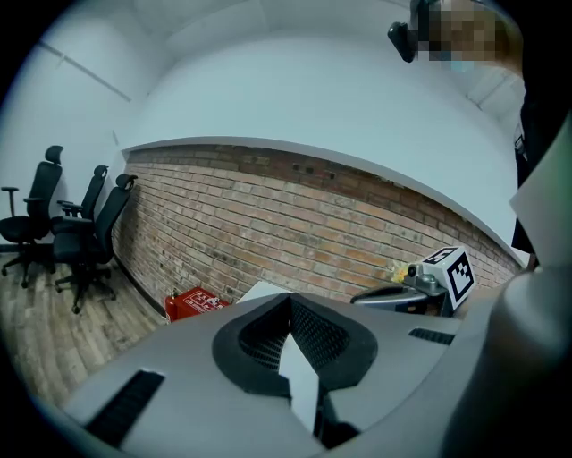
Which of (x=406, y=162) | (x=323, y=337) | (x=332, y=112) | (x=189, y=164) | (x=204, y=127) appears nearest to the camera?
(x=323, y=337)

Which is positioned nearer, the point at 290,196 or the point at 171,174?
the point at 290,196

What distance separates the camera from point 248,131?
1.884 feet

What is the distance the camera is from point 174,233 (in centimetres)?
79.7

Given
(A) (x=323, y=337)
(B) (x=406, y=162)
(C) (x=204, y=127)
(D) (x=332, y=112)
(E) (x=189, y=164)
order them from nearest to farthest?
1. (A) (x=323, y=337)
2. (B) (x=406, y=162)
3. (D) (x=332, y=112)
4. (C) (x=204, y=127)
5. (E) (x=189, y=164)

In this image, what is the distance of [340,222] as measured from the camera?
0.635 m

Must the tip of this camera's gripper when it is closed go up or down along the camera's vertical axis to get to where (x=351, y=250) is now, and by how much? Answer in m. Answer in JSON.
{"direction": "down", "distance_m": 0.054}

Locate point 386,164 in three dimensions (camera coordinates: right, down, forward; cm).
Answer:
(43.0, -27.7, 47.2)

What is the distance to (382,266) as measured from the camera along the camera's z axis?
591 millimetres

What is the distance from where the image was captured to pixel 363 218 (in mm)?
618

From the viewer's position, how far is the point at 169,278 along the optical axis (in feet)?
2.623

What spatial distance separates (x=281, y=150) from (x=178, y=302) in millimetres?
997

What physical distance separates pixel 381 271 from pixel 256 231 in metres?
0.685

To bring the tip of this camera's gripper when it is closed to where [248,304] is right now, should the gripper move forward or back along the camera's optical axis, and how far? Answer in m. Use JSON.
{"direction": "back", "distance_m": 0.022}

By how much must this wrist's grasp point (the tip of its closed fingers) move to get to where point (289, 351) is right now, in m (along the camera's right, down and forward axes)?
(-0.002, 0.266, 0.166)

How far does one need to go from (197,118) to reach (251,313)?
1118mm

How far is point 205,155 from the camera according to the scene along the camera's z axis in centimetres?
78.1

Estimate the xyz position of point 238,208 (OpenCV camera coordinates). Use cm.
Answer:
(-27.1, -10.8, 72.2)

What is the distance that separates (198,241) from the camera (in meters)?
0.757

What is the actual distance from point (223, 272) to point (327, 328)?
0.790 metres

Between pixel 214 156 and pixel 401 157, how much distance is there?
1056 millimetres

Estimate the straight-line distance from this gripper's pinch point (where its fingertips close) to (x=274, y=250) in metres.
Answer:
0.578

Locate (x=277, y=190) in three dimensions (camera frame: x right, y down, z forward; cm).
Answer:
(-4.9, -20.1, 69.1)

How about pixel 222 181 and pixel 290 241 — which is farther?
pixel 222 181

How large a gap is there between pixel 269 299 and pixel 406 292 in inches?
7.95

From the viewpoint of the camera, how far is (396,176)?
500 mm

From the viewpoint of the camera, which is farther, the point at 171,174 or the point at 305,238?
the point at 171,174
